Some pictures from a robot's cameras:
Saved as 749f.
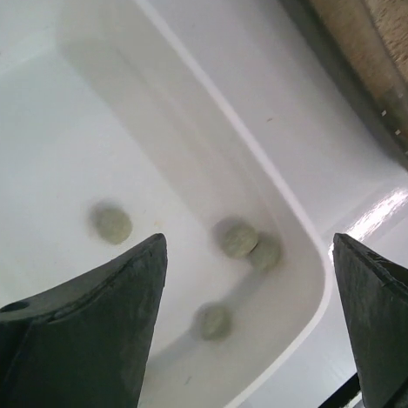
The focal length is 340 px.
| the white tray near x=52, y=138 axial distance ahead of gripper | 15.6 centimeters. |
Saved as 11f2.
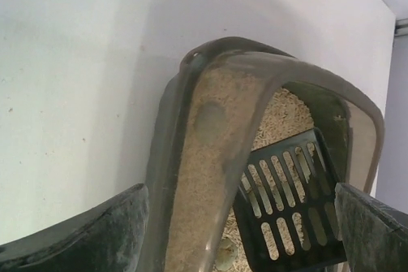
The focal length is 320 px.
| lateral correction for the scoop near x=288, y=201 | Right. |
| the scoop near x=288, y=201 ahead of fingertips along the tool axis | 6.0 centimeters. |
